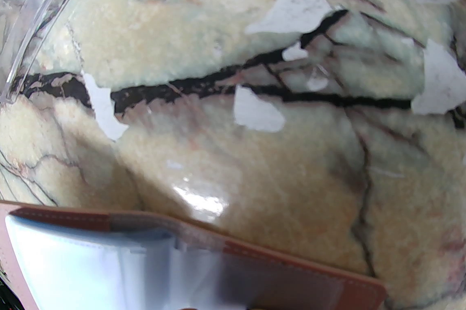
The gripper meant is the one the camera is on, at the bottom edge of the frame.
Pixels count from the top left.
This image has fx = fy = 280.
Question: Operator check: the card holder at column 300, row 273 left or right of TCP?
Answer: Right!

